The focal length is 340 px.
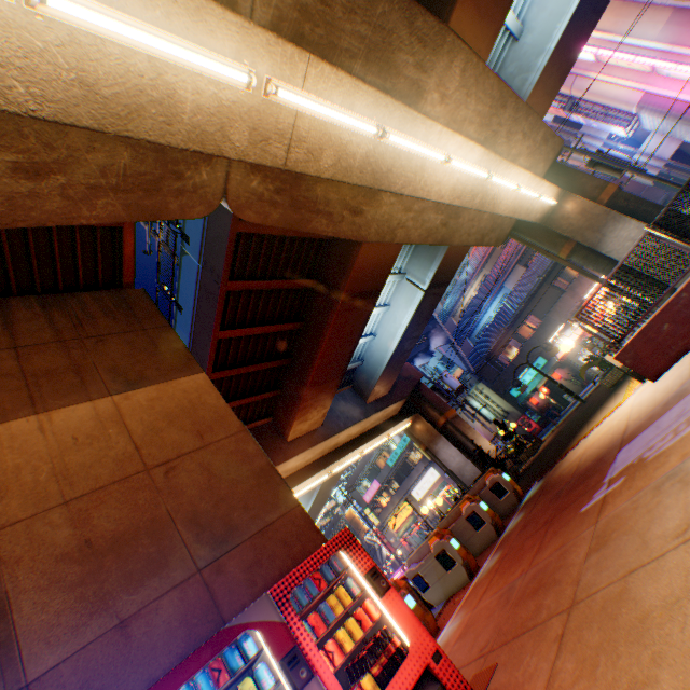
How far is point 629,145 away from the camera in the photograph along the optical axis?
30.0 meters

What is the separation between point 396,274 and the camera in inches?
596

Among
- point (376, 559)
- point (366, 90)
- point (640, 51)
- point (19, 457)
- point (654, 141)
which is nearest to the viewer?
point (19, 457)

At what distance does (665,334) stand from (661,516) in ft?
20.2

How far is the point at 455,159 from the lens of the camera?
818 cm

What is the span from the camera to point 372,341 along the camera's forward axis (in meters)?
17.8

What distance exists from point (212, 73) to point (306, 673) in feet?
20.1

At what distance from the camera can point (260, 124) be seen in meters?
4.75

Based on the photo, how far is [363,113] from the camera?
5.75 meters

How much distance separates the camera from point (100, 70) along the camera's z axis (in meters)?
3.41

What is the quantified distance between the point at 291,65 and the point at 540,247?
1526cm

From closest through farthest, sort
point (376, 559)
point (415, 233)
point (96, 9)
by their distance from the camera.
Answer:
point (96, 9)
point (415, 233)
point (376, 559)

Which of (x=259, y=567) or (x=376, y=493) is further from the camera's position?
(x=376, y=493)

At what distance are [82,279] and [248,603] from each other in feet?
23.5

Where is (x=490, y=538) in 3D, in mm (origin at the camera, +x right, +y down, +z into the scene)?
(3931, 5246, 9352)

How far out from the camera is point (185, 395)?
586 cm

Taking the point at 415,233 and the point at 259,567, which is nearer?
the point at 259,567

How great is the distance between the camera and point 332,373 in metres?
14.1

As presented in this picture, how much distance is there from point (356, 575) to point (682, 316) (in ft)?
27.8

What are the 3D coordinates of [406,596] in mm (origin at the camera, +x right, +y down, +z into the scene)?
(1240, 5034, 6898)

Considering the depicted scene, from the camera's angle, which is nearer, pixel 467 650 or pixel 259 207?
pixel 467 650

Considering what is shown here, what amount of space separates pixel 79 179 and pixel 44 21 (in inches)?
74.2

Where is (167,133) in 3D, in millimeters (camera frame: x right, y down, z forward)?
(-2104, -2514, 4094)
